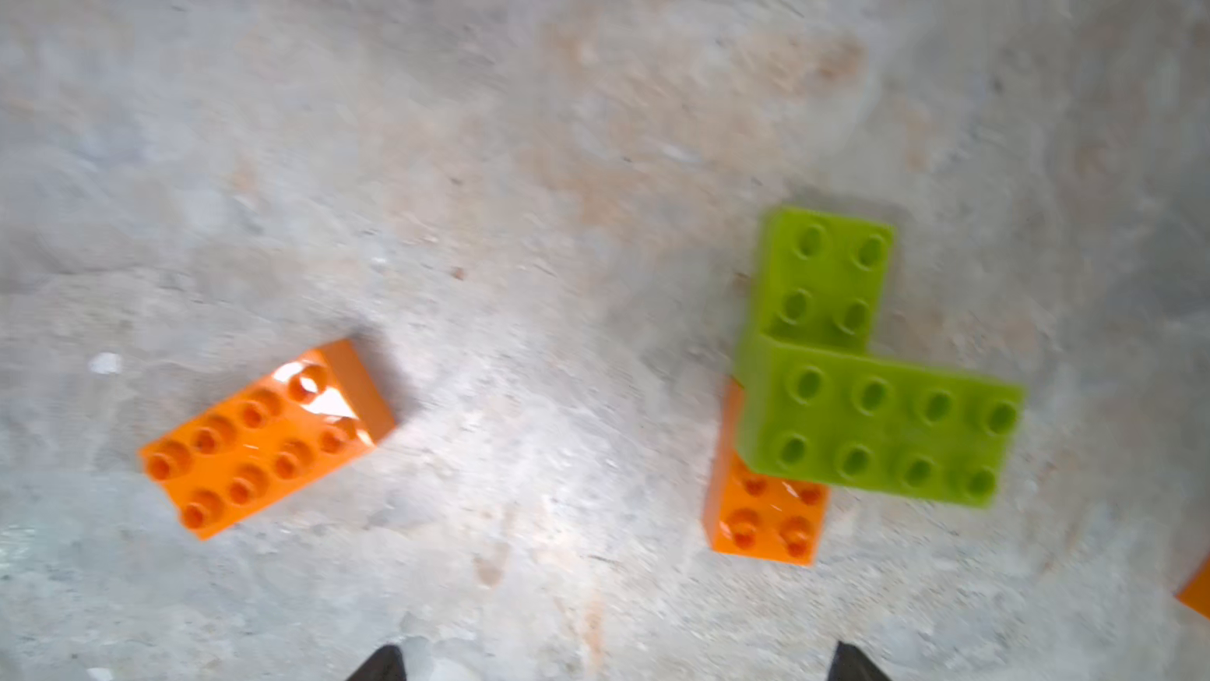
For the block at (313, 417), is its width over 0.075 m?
No
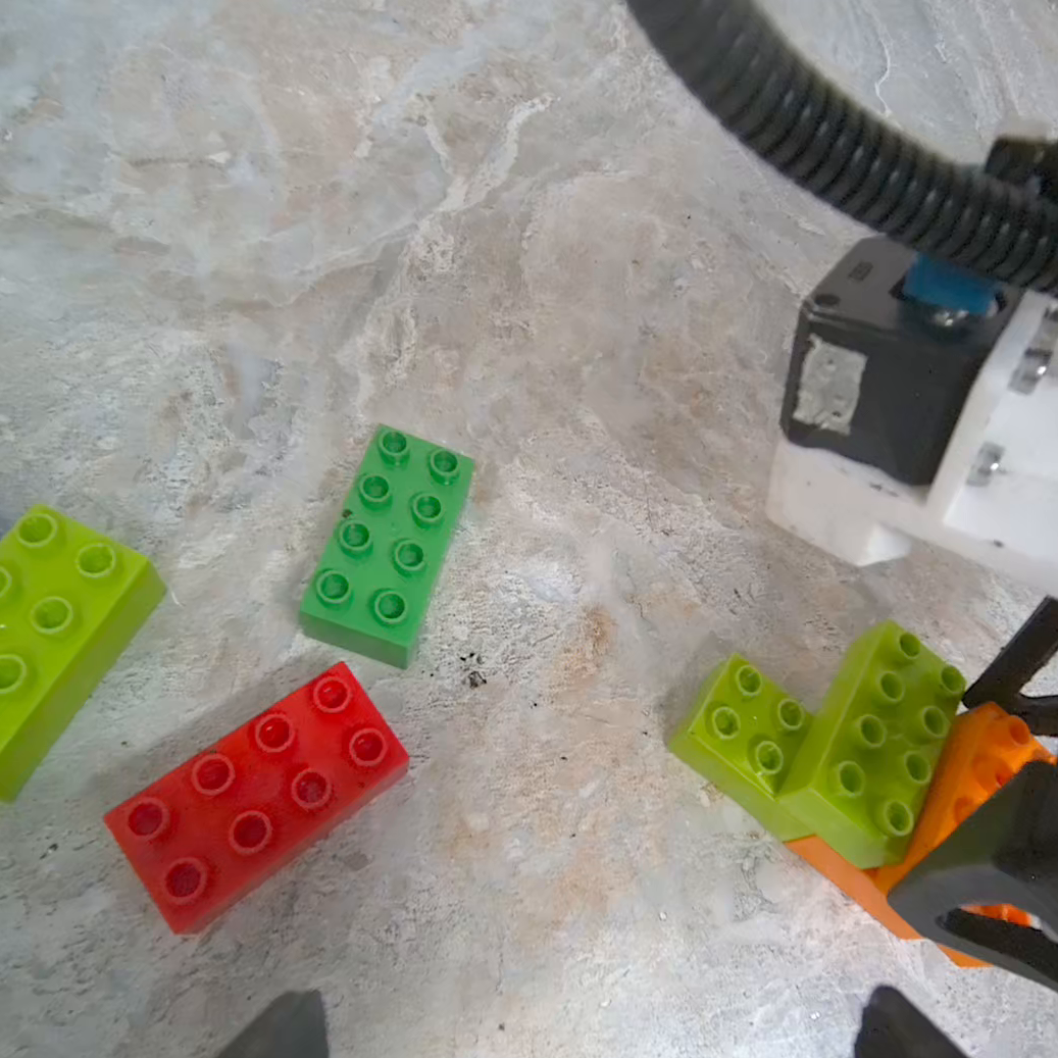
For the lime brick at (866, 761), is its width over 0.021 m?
Yes
